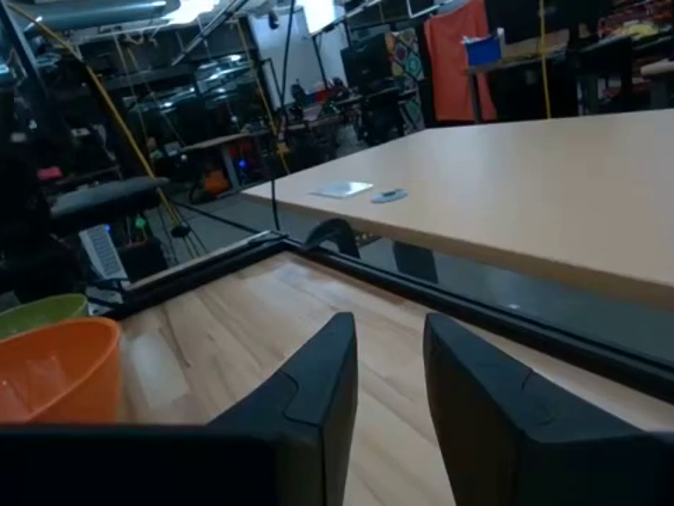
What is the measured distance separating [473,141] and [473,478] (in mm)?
1184

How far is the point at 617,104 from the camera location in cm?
264.0

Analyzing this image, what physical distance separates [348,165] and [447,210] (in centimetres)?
67.8

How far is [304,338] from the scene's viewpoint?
19.71 inches

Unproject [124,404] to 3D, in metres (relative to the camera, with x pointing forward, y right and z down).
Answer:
(0.472, -0.223, 0.158)

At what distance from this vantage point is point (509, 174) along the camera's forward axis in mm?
762

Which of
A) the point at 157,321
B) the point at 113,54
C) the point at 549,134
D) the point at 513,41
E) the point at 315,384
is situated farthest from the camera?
the point at 113,54

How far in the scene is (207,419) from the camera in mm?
407

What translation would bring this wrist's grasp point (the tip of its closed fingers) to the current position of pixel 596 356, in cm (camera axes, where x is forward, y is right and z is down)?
(22.5, 18.3, 5.9)

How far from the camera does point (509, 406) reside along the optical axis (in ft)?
0.204

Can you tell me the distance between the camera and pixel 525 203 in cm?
60.2

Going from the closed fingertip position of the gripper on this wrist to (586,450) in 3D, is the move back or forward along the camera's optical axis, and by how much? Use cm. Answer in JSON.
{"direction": "back", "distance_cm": 6.4}

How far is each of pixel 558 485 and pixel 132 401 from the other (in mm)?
499

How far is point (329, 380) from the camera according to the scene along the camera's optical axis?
0.230 ft

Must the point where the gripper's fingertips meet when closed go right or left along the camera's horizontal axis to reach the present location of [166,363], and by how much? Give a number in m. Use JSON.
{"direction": "left", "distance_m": 0.212}

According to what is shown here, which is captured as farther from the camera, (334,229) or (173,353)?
(334,229)

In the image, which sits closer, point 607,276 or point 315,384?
point 315,384

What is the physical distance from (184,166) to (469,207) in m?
4.968

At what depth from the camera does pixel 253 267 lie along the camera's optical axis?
77.8 centimetres

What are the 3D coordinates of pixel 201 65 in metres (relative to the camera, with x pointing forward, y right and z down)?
(5.096, -1.530, -2.118)

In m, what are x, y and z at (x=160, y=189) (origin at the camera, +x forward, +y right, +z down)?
(1.171, -0.456, -0.165)

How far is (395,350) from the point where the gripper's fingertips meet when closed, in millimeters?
332

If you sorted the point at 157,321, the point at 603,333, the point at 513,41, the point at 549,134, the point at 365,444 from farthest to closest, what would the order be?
the point at 513,41 > the point at 549,134 > the point at 157,321 > the point at 603,333 > the point at 365,444

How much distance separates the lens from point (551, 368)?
0.350 meters

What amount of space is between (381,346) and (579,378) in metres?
0.177

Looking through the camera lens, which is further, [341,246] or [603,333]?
[341,246]

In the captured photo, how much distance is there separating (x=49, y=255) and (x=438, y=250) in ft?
1.770
